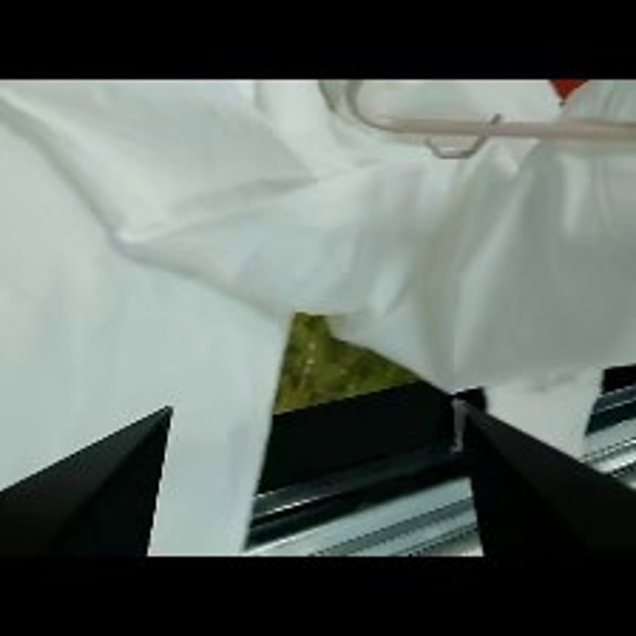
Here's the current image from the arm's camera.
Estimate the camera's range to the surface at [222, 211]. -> ~33.8 cm
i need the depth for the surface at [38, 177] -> ~29.9 cm
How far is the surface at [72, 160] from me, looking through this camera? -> ~30.2 cm
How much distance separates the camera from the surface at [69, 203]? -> ~30.6 cm
